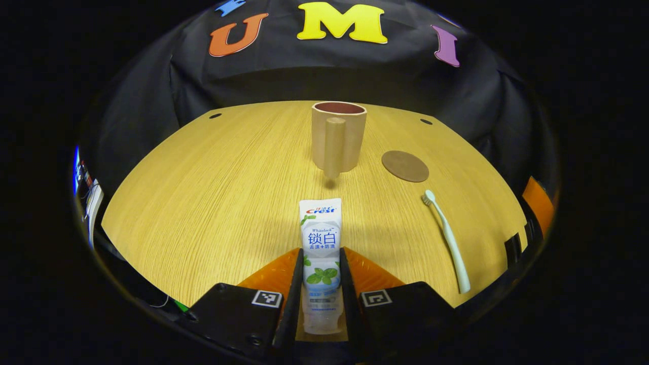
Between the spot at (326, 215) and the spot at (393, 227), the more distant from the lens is the spot at (393, 227).
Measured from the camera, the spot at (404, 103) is 52.7cm away.
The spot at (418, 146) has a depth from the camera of 31.8cm.
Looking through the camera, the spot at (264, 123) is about 37.2cm away.
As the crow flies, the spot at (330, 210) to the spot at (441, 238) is 16.1cm.
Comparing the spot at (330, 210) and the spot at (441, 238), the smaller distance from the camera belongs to the spot at (330, 210).
